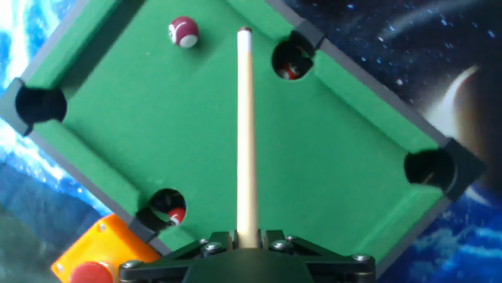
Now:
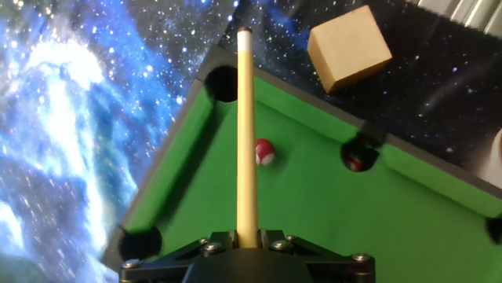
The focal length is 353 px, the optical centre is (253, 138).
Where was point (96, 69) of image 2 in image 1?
out of view
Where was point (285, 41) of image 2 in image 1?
out of view
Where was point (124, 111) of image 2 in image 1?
out of view
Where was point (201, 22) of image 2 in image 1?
out of view
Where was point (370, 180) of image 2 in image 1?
[296, 90]
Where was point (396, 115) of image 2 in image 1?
[353, 33]
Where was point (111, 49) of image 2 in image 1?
out of view
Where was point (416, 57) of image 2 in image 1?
out of view
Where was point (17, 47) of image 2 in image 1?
out of view
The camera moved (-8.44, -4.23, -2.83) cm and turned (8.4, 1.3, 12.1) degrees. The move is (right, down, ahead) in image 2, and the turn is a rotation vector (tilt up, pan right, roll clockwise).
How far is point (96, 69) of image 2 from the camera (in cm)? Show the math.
In image 1: out of view, so can't triangulate
Depth ≈ 41.6 cm
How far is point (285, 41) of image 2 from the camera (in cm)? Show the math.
In image 1: out of view, so can't triangulate
Depth ≈ 40.3 cm
